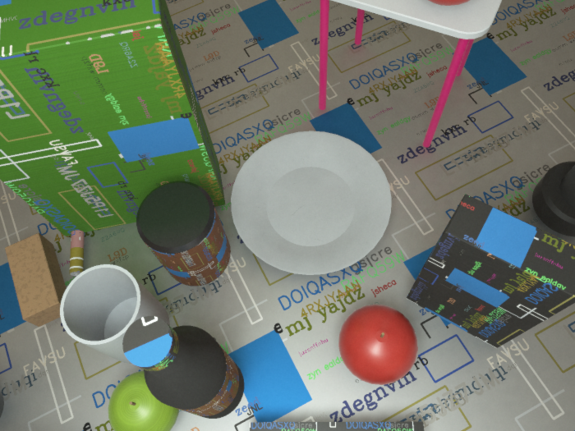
[request] The plate at (310,203) closer than the box at (77,98)?
[reply] no
[request] what depth is the bottle at (184,367) at
Measure in centimetres. Leave out the unit.
[reply] 34.6
[request] please estimate depth for the can at (184,232)
Measure in centimetres. Leave out the unit.
[reply] 47.0
[request] Not the pixel distance, the real one: how far is the can at (184,232) from the bottle at (184,367)? Measure in centimetres. Leave out the unit.
[reply] 15.2
[request] How far away from the viewer does point (9,99) sit? Measure in centimetres. Leave out the unit.
[reply] 38.0
[request] how about point (219,187), is it farther than 20 cm from the camera
[reply] yes
